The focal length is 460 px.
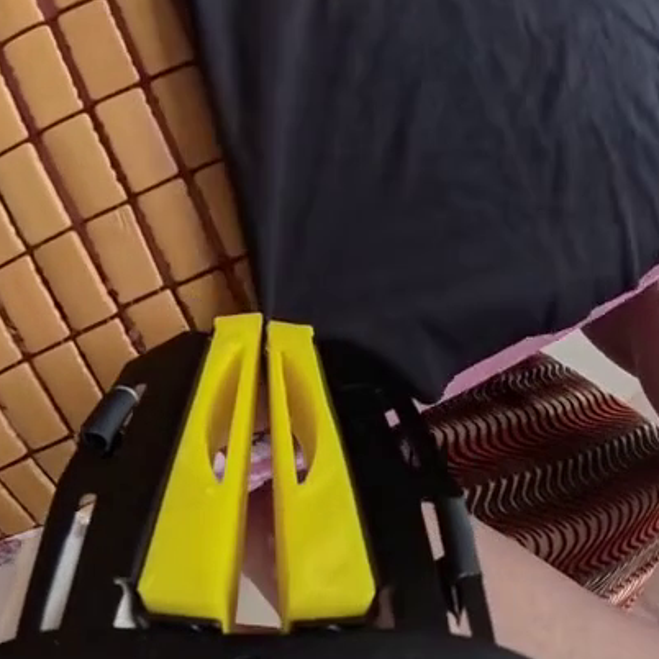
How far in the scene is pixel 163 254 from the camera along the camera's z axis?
17.9 cm

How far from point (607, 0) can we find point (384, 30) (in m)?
0.15

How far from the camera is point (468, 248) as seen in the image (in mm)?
219

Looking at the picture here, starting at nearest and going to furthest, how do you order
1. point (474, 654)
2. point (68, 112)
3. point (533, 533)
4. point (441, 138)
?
1. point (474, 654)
2. point (68, 112)
3. point (441, 138)
4. point (533, 533)

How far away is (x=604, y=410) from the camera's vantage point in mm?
492

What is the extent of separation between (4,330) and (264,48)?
16.1cm

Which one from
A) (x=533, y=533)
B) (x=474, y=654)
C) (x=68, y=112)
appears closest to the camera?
(x=474, y=654)

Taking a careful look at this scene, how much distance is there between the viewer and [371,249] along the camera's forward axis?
20.4 centimetres

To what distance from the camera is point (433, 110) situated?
190 millimetres

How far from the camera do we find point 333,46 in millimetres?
168

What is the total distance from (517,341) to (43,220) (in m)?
0.25

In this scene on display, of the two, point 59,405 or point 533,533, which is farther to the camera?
point 533,533

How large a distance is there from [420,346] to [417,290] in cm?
2.9

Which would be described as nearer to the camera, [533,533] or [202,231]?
[202,231]

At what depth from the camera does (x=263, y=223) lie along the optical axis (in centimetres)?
18.1

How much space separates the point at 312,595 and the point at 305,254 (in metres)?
0.15

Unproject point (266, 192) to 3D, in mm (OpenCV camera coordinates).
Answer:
(-25, -54, 177)

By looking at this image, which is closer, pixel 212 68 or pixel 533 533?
pixel 212 68

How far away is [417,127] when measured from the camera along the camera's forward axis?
0.19 m

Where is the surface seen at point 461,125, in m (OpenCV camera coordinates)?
(0.062, -0.093, 0.197)

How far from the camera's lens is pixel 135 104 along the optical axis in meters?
0.16

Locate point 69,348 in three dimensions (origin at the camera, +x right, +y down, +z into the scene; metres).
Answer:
(-0.111, 0.009, 0.177)

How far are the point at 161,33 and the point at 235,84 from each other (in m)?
0.04
